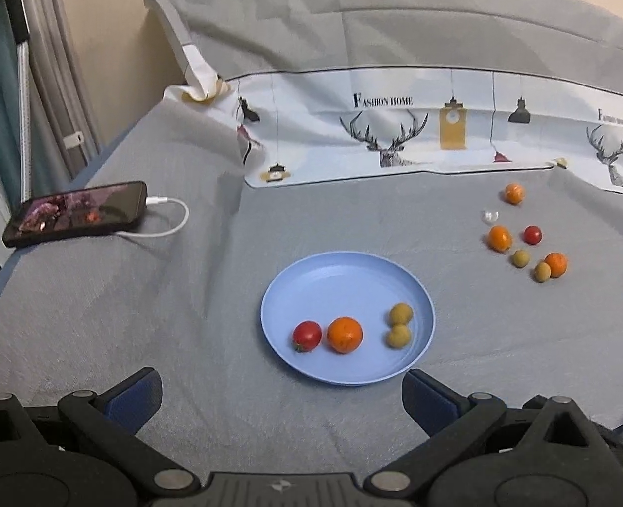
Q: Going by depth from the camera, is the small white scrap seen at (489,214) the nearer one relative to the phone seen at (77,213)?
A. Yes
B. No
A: B.
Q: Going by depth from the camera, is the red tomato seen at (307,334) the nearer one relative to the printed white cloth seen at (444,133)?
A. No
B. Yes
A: B.
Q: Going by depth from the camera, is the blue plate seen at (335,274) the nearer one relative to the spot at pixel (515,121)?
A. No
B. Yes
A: B.
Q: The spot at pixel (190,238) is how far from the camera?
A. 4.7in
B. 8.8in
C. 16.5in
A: C.
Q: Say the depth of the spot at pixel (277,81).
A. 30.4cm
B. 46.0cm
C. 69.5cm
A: C.
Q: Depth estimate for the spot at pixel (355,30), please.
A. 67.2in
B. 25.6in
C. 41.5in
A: B.
